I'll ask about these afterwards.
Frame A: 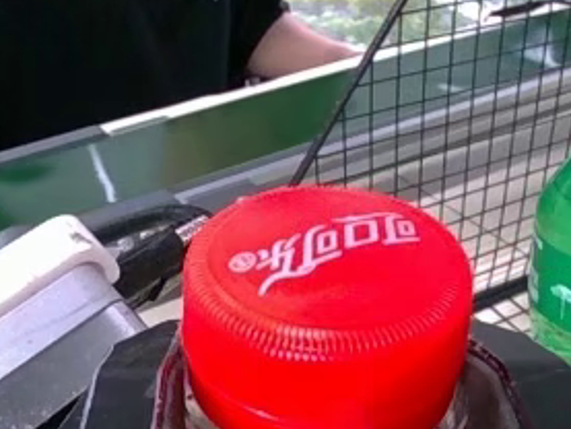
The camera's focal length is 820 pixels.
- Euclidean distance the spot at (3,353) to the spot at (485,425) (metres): 0.078
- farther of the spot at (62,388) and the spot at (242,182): spot at (242,182)
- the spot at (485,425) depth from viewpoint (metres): 0.078
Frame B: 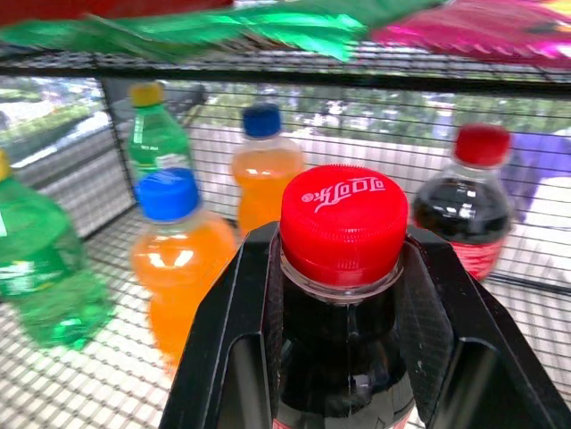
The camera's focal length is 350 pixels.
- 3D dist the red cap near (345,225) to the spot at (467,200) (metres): 0.176
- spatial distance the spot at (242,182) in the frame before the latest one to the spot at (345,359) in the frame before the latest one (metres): 0.345
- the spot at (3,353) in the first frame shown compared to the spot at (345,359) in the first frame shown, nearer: spot at (345,359) in the first frame shown
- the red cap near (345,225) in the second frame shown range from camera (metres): 0.069
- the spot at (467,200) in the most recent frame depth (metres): 0.213
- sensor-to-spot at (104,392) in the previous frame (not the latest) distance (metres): 0.075
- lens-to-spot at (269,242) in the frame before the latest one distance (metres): 0.076
